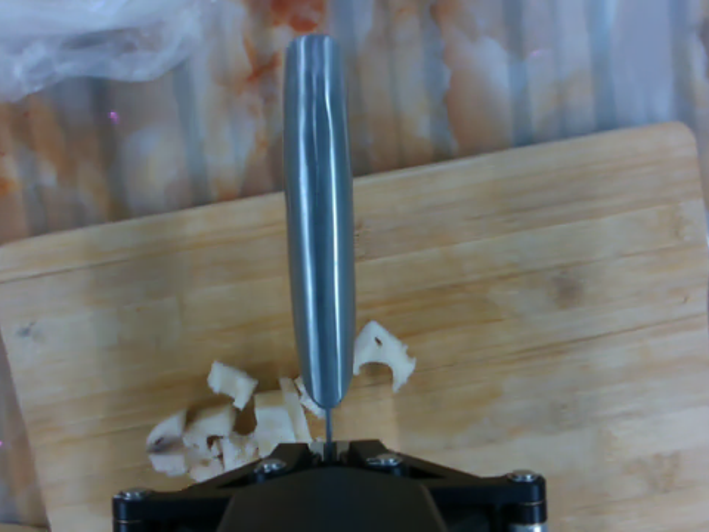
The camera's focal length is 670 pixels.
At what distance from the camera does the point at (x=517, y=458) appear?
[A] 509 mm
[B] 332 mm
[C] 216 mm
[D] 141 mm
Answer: B
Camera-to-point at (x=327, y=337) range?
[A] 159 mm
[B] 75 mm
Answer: A
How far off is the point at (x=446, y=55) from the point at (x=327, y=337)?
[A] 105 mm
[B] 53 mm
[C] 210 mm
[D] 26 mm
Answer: C
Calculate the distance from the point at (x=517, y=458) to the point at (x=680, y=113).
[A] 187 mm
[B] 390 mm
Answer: A
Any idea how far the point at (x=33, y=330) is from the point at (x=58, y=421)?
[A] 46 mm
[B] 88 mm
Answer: A
